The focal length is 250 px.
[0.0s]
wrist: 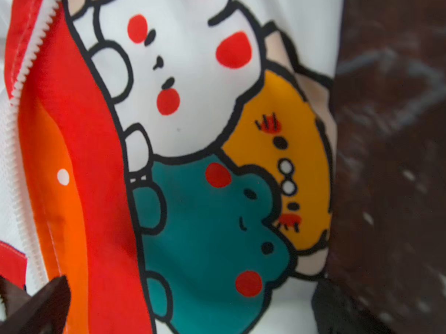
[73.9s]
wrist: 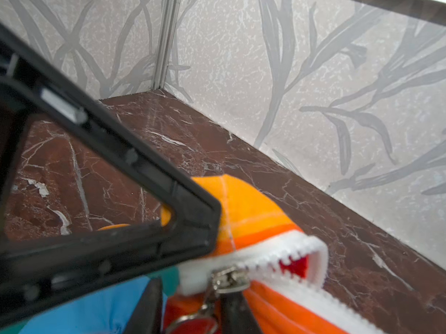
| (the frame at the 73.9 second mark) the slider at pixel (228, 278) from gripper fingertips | 1.1 inches |
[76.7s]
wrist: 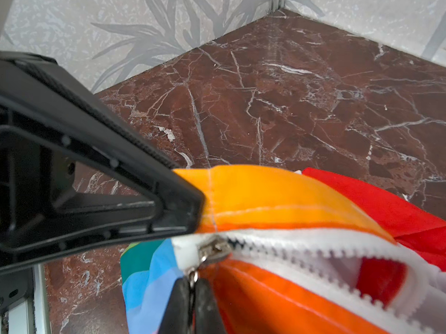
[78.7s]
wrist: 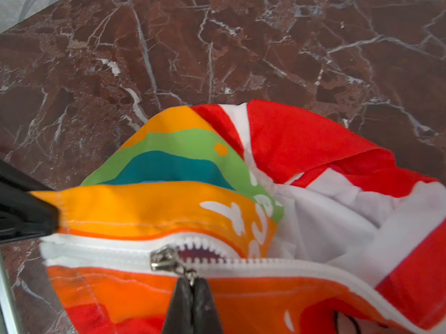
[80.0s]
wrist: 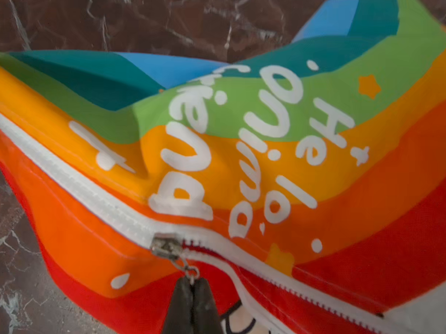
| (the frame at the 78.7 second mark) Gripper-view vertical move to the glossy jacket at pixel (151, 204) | up |
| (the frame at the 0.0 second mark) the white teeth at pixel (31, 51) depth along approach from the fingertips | 2.9 inches |
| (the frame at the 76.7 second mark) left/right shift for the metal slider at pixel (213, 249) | 0.4 inches to the right |
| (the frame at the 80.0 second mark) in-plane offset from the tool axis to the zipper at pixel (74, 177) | 1.8 inches to the left / 1.2 inches up |
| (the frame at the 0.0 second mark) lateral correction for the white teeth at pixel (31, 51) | left |
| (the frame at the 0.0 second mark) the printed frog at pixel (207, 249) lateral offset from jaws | 0.4 inches to the right |
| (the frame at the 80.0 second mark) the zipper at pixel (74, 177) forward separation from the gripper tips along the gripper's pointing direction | 1.1 inches |
